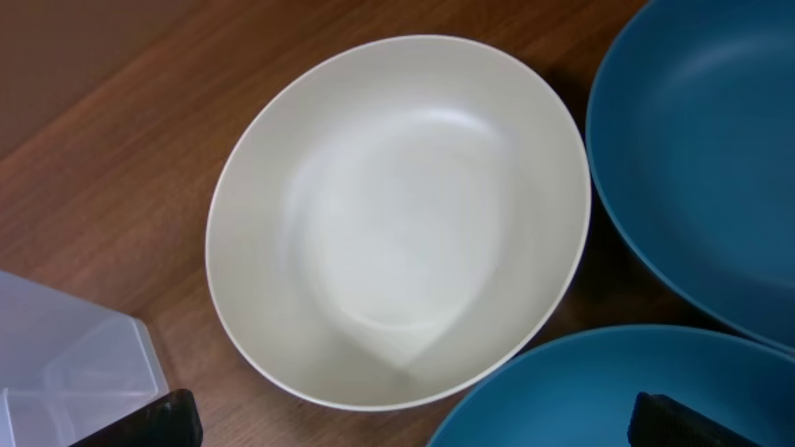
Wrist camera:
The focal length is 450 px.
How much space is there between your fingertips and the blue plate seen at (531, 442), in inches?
Approximately 5 inches.
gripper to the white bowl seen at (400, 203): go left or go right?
Left.
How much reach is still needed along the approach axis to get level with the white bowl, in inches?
Approximately 8 inches.
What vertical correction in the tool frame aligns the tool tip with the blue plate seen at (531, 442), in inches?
4 inches down.
